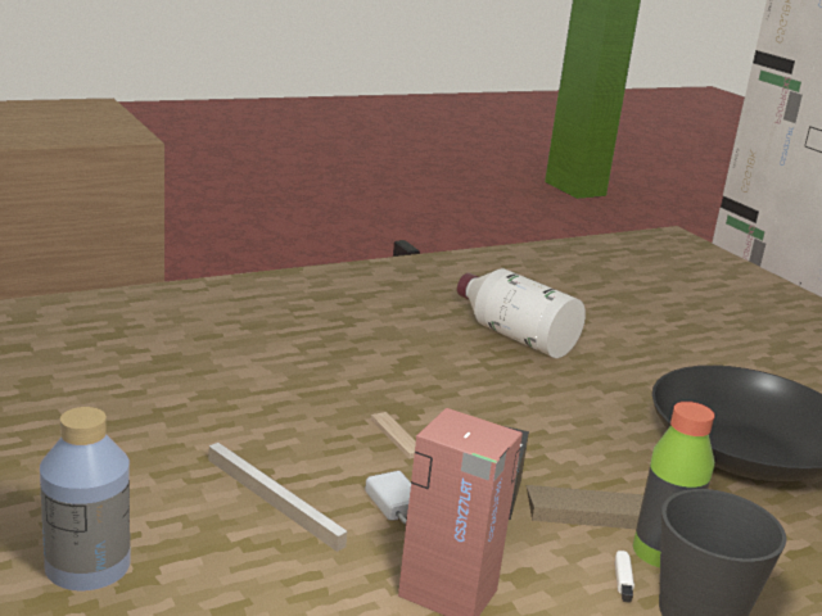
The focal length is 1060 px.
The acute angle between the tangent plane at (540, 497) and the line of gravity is 76°.
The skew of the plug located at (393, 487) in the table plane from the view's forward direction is 30°.
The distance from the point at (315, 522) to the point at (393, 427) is 178 millimetres.
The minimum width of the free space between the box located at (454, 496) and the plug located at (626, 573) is 93 millimetres.
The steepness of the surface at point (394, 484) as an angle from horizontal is 0°.
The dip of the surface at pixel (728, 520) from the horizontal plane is 80°.
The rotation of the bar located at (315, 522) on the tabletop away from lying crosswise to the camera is 44°.
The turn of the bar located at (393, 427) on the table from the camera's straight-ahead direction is 32°.
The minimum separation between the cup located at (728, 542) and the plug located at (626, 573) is 19 millimetres.
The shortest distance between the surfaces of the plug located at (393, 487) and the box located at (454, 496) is 42 millimetres.
